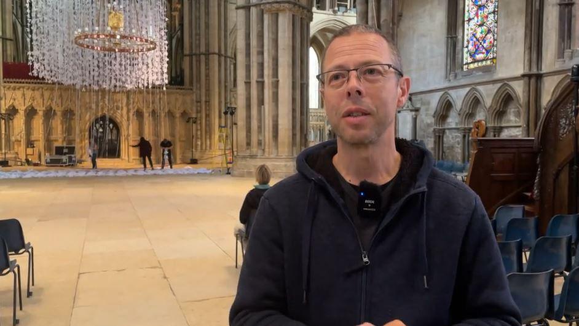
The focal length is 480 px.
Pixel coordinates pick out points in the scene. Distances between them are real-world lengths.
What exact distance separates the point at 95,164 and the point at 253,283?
22.2 meters

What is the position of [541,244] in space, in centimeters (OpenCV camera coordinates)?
(225, 73, 427)

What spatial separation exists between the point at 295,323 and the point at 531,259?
12.0 feet

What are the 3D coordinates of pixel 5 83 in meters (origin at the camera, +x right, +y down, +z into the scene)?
(-13.95, -3.91, 23.42)

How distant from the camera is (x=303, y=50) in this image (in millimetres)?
18312

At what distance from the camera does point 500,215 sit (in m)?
6.16

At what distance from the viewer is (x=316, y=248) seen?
1320mm

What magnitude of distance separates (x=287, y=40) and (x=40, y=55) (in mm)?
10568

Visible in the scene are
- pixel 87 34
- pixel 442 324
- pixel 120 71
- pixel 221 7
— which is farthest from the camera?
pixel 221 7

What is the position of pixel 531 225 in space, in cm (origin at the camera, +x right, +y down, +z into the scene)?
(270, 70, 532)

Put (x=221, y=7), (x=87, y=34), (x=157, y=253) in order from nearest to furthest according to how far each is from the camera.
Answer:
1. (x=157, y=253)
2. (x=87, y=34)
3. (x=221, y=7)

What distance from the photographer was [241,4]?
1830 cm

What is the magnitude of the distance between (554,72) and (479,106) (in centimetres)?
415

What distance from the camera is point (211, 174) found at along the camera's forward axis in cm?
1903

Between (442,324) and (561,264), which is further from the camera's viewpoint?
(561,264)

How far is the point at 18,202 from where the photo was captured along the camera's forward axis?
36.7 feet

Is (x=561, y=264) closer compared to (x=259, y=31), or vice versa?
(x=561, y=264)

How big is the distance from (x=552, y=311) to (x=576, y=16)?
1497cm

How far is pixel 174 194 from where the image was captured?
505 inches

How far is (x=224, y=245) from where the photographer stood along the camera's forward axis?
277 inches

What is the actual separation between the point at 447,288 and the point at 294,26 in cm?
1716

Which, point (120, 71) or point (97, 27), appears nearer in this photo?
point (97, 27)

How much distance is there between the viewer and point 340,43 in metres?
1.39
